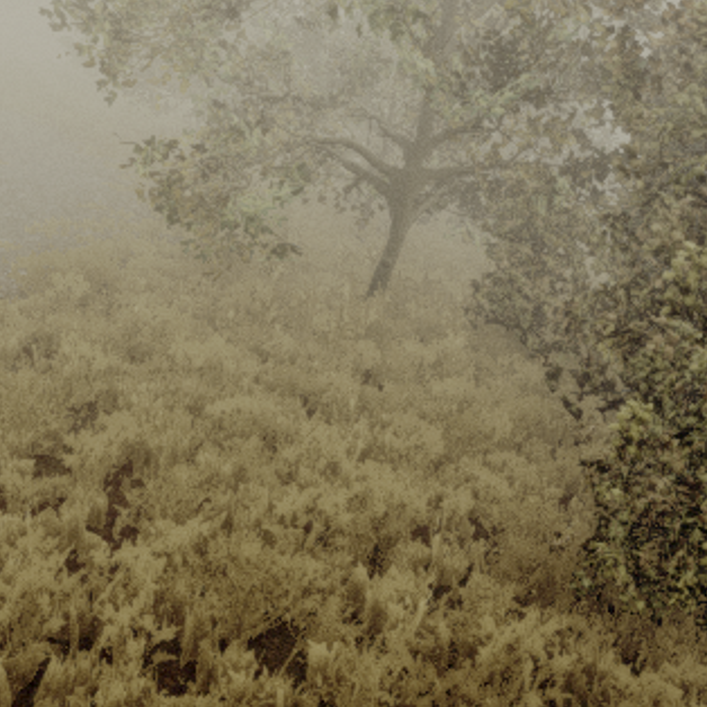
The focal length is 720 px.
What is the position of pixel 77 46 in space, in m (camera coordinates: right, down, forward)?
(-3.33, -3.80, 8.81)

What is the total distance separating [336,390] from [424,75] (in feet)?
12.3

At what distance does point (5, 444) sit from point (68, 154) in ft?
48.9

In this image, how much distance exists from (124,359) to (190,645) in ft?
13.2

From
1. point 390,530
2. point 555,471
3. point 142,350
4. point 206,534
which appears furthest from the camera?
point 142,350

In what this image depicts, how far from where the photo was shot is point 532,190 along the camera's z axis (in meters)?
9.87

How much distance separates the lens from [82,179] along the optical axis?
16824mm

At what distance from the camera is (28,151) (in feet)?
59.6

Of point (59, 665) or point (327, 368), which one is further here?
point (327, 368)

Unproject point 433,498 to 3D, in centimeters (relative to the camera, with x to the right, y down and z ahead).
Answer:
(78, 130, 695)

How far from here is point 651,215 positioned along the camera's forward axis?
306 inches

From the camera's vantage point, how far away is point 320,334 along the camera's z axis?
32.5ft

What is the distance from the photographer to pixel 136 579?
5024 mm

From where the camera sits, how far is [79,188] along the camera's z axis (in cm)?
1598

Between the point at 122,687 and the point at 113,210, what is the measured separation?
1187cm

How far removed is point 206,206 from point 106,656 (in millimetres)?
6516

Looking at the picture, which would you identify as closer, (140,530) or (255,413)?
(140,530)

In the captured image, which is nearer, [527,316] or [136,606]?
[136,606]

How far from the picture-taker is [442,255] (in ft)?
52.0

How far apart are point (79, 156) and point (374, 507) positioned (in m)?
16.3

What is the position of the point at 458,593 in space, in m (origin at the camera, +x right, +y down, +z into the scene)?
(0.86, 1.84, 5.97)

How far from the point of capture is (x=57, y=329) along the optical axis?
28.3 ft

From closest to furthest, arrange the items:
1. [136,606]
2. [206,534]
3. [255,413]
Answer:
[136,606], [206,534], [255,413]
